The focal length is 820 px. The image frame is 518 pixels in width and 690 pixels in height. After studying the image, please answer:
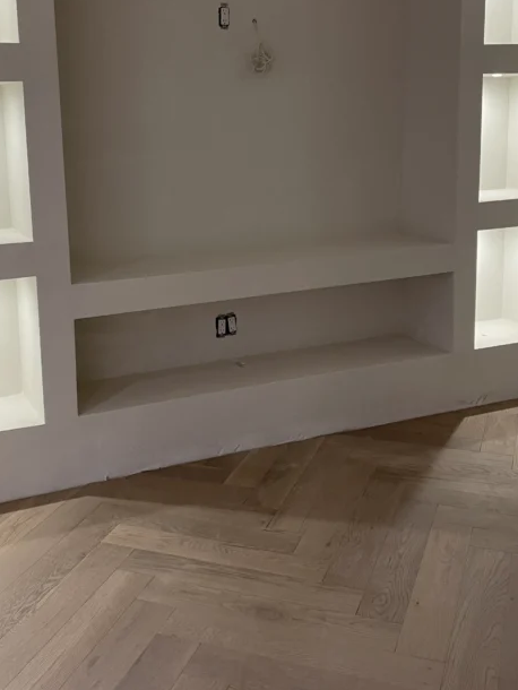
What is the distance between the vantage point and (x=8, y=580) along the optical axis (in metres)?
2.65

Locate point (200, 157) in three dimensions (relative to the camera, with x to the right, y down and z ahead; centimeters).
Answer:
(-26, -84, 363)

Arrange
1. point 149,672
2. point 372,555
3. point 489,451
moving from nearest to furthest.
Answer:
point 149,672
point 372,555
point 489,451

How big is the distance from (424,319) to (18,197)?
2062 mm

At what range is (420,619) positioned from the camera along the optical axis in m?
2.49

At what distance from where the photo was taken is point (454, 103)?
11.9 ft

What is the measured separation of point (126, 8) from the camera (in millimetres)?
3329

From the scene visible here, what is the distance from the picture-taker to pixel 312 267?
3.54 m

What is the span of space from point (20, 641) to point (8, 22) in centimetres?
208

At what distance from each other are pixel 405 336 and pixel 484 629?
1985 mm

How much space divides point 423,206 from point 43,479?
7.06 feet

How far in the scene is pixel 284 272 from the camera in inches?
137

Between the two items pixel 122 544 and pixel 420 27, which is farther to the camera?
pixel 420 27

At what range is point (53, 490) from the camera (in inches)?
127

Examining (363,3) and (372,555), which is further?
(363,3)

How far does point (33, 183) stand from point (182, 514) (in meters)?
1.32

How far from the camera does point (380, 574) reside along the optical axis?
8.88ft

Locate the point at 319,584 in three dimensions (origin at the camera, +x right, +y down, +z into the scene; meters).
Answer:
(0.19, 0.74, 2.65)

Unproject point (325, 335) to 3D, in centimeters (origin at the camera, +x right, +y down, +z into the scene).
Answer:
(33, -5, 410)

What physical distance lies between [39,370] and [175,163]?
43.9 inches

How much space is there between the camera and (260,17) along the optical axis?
360 cm

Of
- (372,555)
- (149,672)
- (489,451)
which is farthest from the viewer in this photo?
(489,451)
